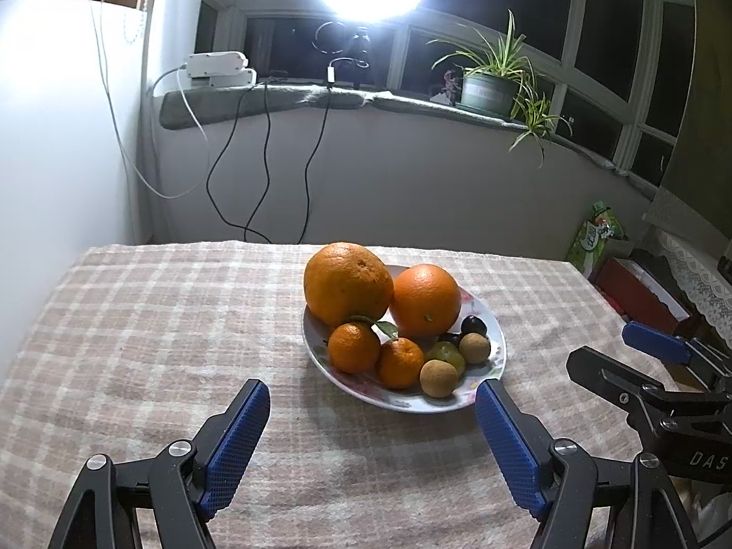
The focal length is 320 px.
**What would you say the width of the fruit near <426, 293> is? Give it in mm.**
59

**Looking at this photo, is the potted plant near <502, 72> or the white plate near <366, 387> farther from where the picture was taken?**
potted plant

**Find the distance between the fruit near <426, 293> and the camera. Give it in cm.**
25.4

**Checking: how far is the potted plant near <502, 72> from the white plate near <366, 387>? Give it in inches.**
29.8

